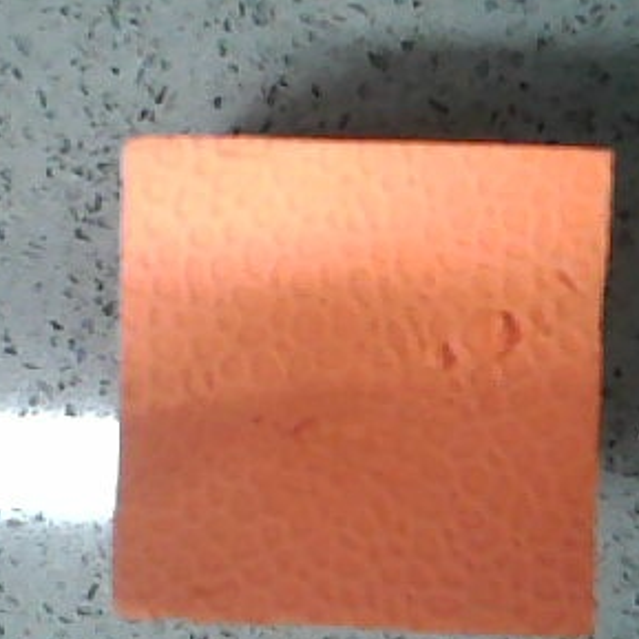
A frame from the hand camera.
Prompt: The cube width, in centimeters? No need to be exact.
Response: I'd estimate 6 centimeters.

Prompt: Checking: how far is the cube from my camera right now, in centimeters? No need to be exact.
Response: The cube sits about 13 centimeters away.

